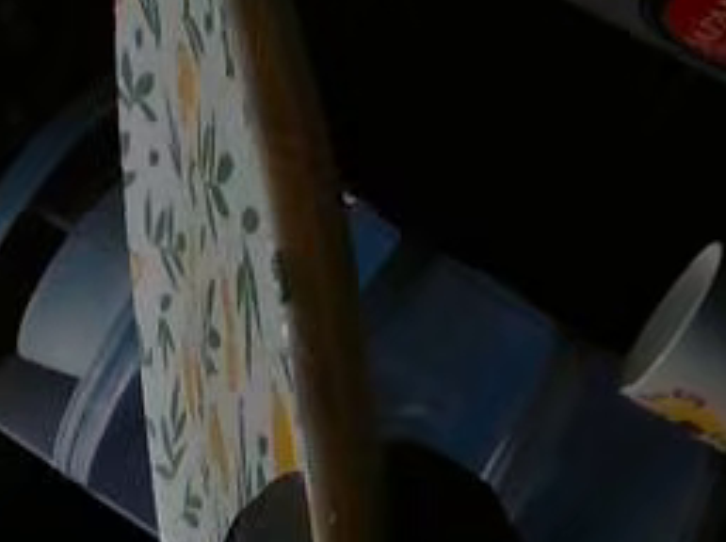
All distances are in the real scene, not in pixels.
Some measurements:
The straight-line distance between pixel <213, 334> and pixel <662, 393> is 0.393m.
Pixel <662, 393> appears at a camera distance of 0.508m.
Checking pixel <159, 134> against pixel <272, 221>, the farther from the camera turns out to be pixel <159, 134>.
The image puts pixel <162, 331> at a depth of 0.248m.
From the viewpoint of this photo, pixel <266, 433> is 0.112m away.
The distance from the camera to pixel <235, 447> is 0.136m.
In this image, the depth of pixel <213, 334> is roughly 0.147m.
